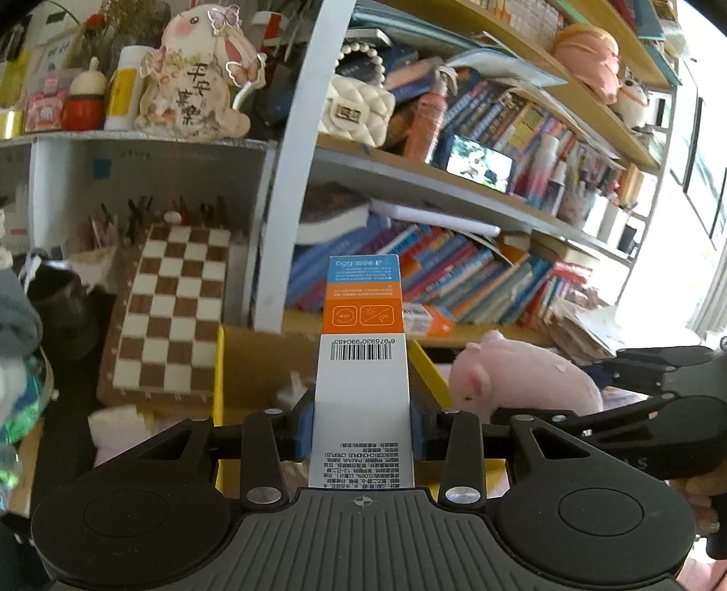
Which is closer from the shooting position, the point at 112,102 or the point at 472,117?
the point at 112,102

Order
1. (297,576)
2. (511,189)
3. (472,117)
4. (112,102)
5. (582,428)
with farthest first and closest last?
(511,189), (472,117), (112,102), (582,428), (297,576)

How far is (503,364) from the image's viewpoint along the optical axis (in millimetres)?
186

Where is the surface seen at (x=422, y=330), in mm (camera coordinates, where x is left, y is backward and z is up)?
(-107, -628, -31)

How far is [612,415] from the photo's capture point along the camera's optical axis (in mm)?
124

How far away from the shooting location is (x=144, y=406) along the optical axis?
1.011 feet

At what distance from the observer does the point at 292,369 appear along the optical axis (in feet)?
1.29

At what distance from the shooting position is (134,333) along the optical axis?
13.38 inches

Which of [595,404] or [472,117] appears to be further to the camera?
[472,117]

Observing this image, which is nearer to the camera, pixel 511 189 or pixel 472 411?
pixel 472 411

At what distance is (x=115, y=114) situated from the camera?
0.31 m

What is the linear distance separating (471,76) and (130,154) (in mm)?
683

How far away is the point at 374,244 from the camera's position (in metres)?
0.58

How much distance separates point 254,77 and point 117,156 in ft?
1.47

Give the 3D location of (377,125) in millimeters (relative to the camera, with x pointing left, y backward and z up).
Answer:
(-18, -416, 260)

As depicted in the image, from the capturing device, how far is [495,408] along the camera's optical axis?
18.2cm

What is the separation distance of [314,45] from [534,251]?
2.491 feet

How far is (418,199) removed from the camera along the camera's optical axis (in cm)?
73.3

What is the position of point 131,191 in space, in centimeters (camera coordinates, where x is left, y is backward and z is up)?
(49.0, -55.6, 25.9)

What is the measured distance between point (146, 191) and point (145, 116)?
0.33 metres

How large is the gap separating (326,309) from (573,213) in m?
0.68

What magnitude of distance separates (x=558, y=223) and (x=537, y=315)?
29.7 centimetres

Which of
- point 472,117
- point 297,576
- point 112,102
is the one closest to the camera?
point 297,576
